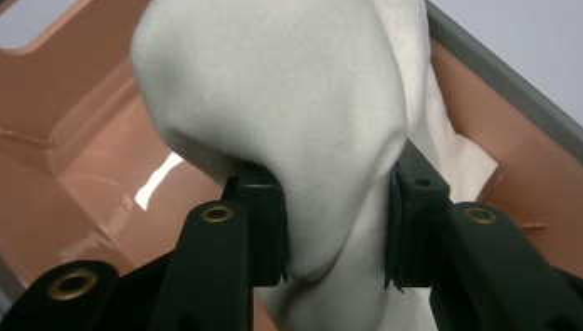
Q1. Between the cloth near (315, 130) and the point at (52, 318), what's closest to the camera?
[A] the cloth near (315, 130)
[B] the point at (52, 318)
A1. [B]

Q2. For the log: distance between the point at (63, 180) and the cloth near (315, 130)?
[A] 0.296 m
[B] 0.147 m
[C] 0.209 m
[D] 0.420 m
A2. [C]

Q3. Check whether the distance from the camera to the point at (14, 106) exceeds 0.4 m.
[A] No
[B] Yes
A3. [A]

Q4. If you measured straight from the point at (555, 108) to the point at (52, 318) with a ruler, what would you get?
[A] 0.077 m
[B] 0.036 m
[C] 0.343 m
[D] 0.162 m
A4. [D]

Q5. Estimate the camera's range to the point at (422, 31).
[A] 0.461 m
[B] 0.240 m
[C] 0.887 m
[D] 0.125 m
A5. [D]

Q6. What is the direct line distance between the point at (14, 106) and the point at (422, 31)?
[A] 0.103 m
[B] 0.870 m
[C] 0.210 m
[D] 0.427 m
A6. [C]

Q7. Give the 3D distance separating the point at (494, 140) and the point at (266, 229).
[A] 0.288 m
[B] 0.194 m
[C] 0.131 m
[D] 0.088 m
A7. [C]

